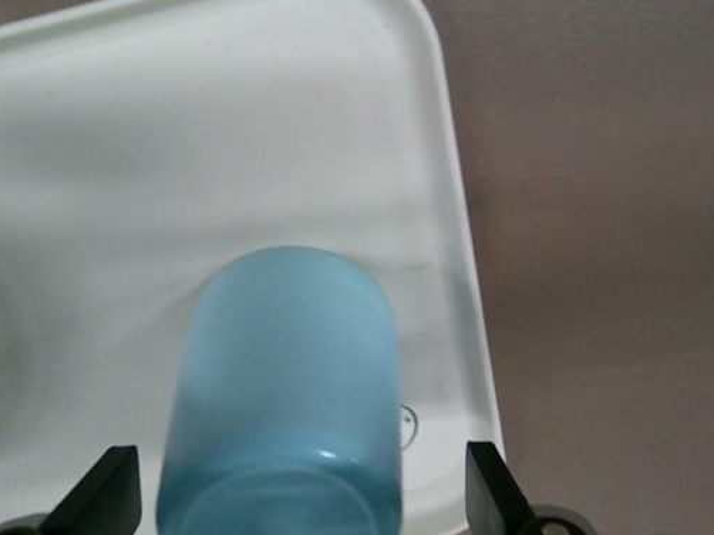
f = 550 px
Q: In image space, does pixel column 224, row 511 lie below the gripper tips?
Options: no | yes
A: yes
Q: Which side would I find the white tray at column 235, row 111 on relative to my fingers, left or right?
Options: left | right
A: left
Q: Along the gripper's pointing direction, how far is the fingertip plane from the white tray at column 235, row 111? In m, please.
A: 0.014 meters.
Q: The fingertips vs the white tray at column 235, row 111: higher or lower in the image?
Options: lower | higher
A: lower
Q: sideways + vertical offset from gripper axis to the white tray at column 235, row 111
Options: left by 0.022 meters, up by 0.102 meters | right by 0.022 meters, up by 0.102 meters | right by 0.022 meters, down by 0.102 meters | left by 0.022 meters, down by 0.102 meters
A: left by 0.022 meters, up by 0.102 meters
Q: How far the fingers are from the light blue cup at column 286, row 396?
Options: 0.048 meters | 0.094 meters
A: 0.048 meters
